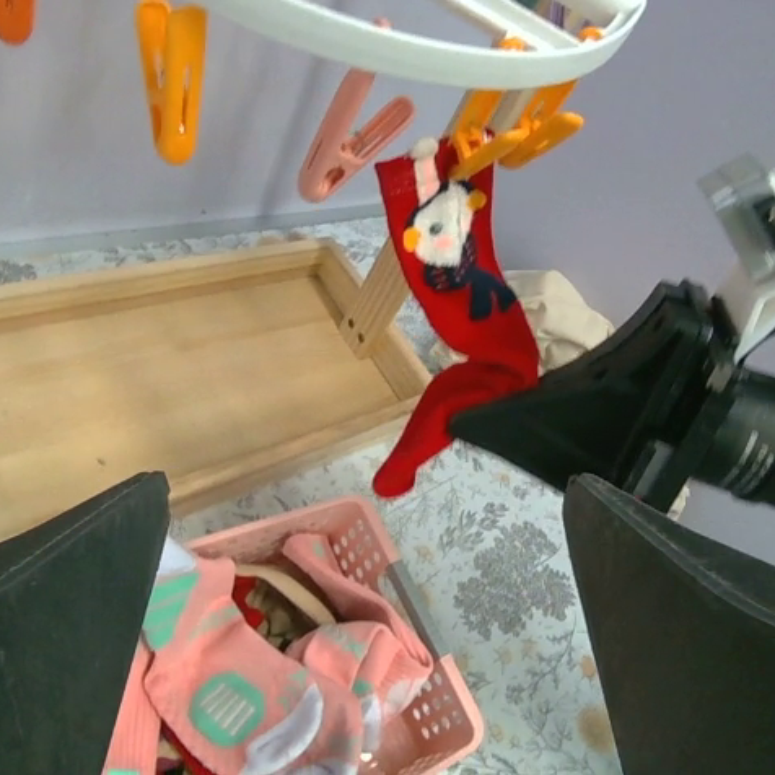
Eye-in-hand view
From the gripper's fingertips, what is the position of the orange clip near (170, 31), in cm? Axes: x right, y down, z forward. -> (-7.4, -15.3, 10.5)
